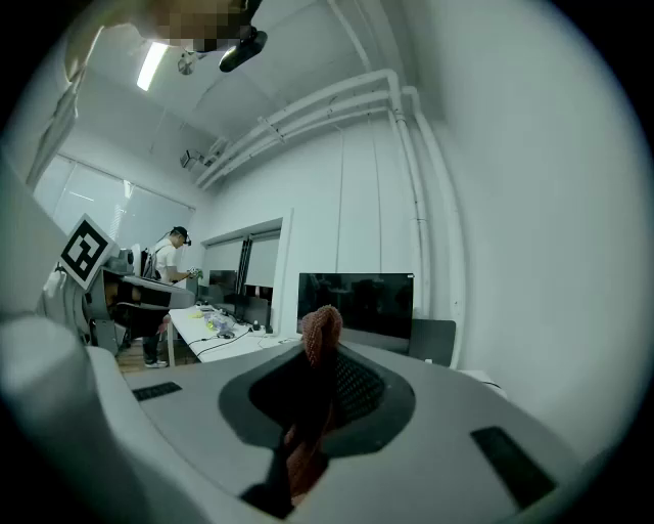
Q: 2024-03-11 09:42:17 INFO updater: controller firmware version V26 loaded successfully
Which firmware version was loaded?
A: V26
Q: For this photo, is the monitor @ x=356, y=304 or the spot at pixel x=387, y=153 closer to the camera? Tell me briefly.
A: The monitor @ x=356, y=304 is nearer.
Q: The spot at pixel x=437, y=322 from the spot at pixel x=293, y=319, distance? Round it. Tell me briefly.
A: About 96 cm.
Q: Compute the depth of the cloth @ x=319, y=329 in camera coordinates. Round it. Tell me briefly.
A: It's about 8 cm away.
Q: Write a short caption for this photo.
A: A fisheye view of a gripper holding a reddish cloth in a white-walled workspace, with a person standing in the background.
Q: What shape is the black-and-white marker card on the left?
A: A tilted square
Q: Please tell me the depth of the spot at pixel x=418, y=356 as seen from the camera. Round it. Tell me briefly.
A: It's about 62 cm away.
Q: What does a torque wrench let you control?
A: How tightly a fastener is turned
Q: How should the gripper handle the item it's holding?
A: Hold the soft fabric firmly enough that it doesn't slip, and keep its loose end from snagging.
